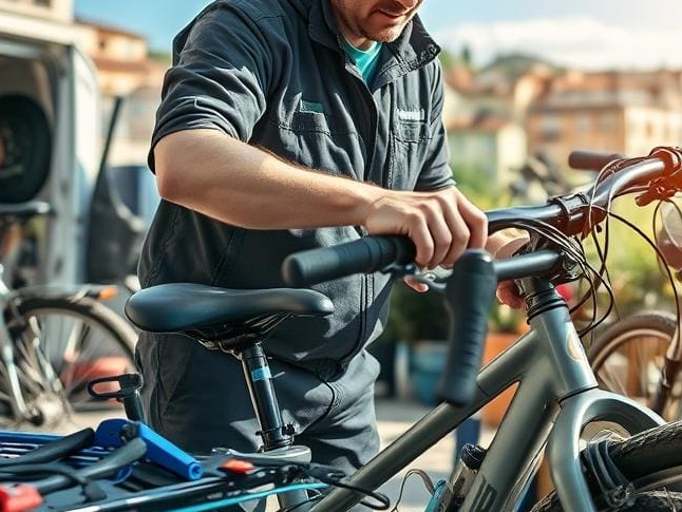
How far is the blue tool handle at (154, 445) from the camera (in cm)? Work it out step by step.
Endpoints: (96, 428), (202, 470)
Physical span ~ 13.6 cm
Span in the image = sqrt((202 - 96)**2 + (470 - 428)**2) = 114 px
Focal length ~ 1150 px
Distance from the camera = focal length * physical span / span in the image = 1150 * 13.6 / 114 = 137.2 cm
